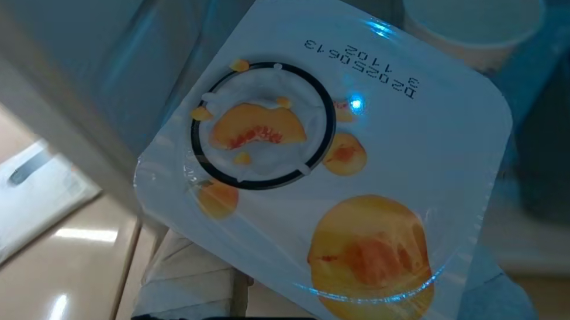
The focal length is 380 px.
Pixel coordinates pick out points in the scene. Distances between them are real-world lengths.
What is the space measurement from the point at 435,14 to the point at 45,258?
1.151 feet

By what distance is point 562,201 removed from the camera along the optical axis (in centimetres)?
20.8

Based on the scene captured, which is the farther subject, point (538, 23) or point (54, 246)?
point (54, 246)

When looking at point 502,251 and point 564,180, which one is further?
point 502,251

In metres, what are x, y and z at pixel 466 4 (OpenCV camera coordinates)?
(0.102, -0.087, 0.214)

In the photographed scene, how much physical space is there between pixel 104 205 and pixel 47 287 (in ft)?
0.256

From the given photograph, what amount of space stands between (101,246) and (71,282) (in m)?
0.036

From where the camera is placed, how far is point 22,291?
0.308 metres

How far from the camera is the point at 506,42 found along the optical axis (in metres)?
0.206

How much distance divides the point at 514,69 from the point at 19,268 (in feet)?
1.321

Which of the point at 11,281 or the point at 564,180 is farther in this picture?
the point at 11,281

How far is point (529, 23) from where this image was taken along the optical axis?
206 millimetres

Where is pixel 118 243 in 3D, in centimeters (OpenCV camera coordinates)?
(-14.1, 7.1, 32.0)

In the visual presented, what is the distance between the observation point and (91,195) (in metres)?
0.340

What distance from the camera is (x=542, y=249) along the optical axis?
240 mm

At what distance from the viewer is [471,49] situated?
0.684ft

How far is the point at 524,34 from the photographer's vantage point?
0.674ft

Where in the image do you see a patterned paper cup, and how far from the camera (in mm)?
(473,10), 212 mm
